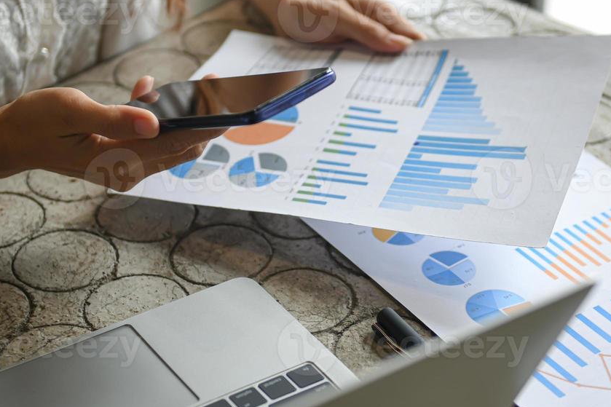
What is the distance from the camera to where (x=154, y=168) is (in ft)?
2.29

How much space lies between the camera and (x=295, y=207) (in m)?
0.69

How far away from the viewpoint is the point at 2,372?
1.91 feet

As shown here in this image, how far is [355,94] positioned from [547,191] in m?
0.23

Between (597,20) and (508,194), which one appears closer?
(508,194)

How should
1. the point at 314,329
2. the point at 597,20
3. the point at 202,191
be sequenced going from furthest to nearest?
the point at 597,20, the point at 202,191, the point at 314,329

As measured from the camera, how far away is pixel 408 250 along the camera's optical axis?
0.68m

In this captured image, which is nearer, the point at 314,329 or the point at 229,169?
the point at 314,329

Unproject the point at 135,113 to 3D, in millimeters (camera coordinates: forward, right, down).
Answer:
(632, -119, -63)

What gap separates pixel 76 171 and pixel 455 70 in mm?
357

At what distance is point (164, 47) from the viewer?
3.10 ft

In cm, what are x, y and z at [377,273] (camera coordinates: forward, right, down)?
(66, 5, 5)

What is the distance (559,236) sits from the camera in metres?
0.68

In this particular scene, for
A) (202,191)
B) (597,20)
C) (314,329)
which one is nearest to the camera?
(314,329)

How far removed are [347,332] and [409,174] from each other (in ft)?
0.52

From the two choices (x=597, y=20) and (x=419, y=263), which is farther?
(x=597, y=20)

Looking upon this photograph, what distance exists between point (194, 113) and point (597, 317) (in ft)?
1.09

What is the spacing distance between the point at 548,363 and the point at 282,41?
1.57ft

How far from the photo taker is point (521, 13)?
0.98 m

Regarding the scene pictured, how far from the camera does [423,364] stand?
0.38 metres

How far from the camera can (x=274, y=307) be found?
626 millimetres

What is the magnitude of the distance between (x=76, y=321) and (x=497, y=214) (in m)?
0.31

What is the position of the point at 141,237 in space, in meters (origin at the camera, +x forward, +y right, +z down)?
(0.70, -0.13, 0.03)
